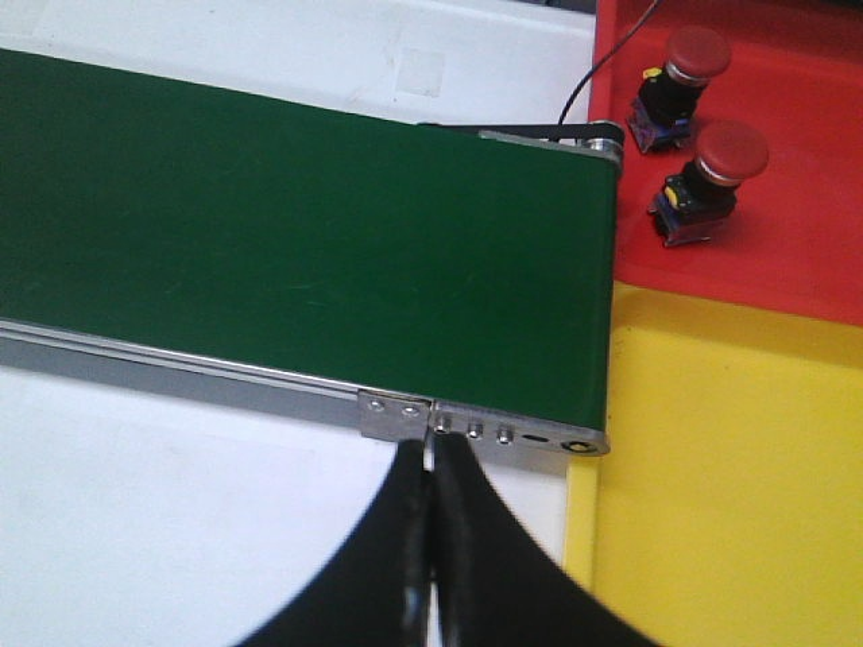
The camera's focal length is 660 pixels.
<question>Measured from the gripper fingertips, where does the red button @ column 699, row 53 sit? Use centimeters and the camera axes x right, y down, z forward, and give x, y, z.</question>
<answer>15.4, -17.9, 26.9</answer>
